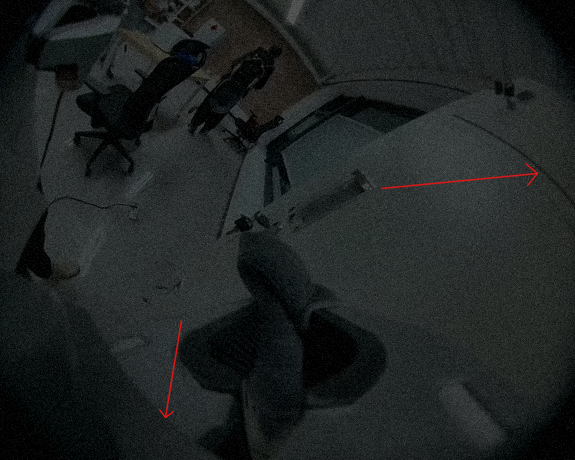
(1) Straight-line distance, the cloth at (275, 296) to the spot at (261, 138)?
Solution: 3.78 m
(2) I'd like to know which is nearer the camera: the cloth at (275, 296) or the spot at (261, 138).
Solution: The cloth at (275, 296)
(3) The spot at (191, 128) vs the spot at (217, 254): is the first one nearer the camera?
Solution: No
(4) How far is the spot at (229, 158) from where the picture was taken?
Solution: 2.28 m
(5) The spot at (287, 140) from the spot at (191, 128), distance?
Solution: 1.94 m
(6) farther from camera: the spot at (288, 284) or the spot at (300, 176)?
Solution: The spot at (300, 176)
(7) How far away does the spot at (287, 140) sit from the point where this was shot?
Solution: 2.87 m
